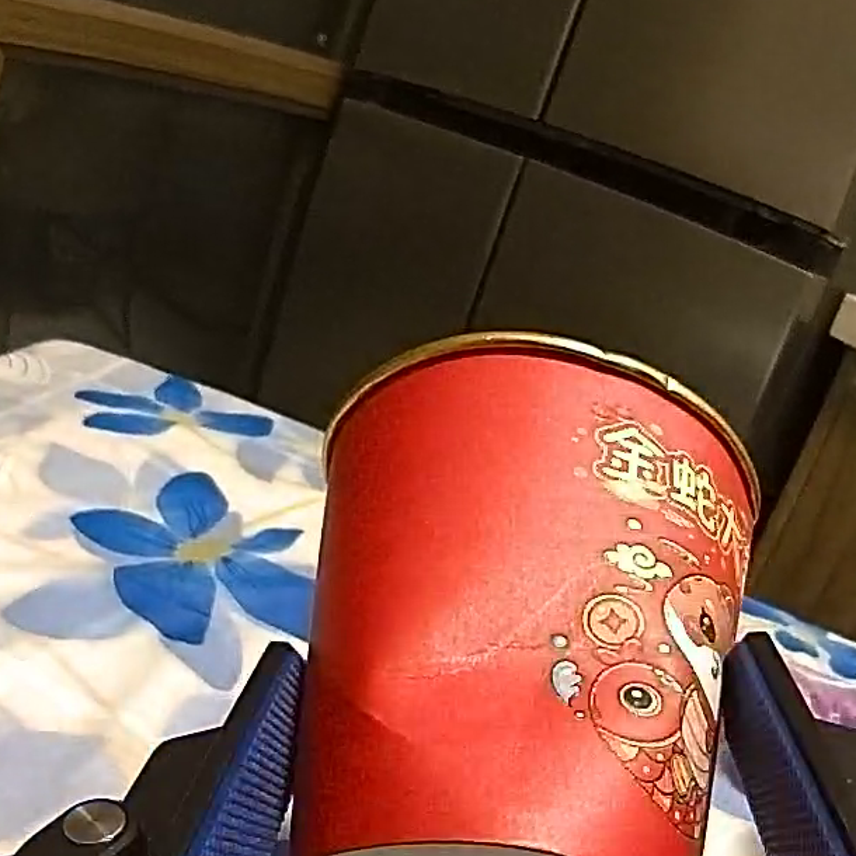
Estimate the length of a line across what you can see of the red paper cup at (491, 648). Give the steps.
Real span ≈ 5.6 cm
Endpoints: (313, 629), (722, 674)
Span in the image = sqrt((722 - 313)^2 + (674 - 629)^2) = 411 px
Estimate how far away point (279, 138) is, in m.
1.172
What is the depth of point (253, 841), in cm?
8.9
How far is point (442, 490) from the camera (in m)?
0.119
